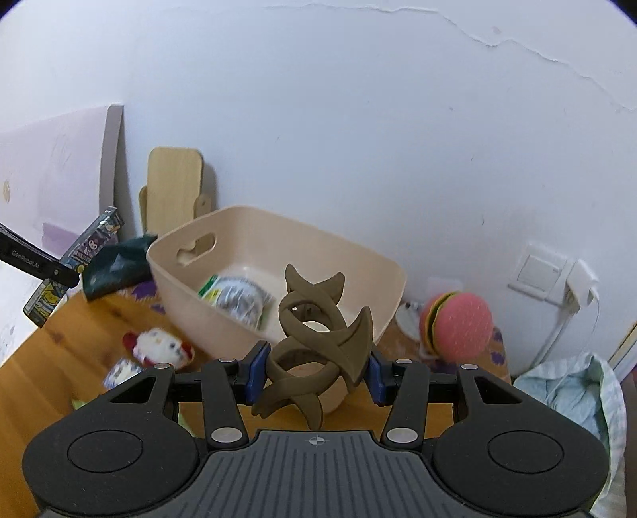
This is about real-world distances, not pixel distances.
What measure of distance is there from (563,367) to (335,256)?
1.586 feet

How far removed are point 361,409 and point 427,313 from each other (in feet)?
0.469

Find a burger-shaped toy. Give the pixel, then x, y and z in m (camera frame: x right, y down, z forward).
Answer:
(458, 325), at (0.159, 0.051, 0.307)

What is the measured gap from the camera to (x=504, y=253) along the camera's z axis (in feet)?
1.234

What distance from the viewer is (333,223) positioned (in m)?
0.452

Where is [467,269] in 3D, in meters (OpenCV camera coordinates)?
(0.228, -0.016, 0.412)

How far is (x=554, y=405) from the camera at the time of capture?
36.0 cm

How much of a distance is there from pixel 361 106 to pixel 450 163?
140mm

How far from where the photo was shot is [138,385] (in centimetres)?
7.4

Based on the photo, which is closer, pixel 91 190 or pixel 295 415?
pixel 295 415

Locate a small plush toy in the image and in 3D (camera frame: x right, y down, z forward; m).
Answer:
(159, 347), at (-0.176, 0.075, 0.293)

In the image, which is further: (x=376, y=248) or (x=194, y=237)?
(x=376, y=248)

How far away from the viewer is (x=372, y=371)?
0.107m

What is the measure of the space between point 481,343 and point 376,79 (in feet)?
1.150

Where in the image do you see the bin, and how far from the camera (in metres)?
(191, 295), 0.251 metres

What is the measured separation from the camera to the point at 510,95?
0.862ft

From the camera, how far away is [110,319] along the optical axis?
1.204ft

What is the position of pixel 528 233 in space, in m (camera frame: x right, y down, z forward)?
(0.305, -0.067, 0.347)

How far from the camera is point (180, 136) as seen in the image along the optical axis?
0.452 meters

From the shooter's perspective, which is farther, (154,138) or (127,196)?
(127,196)
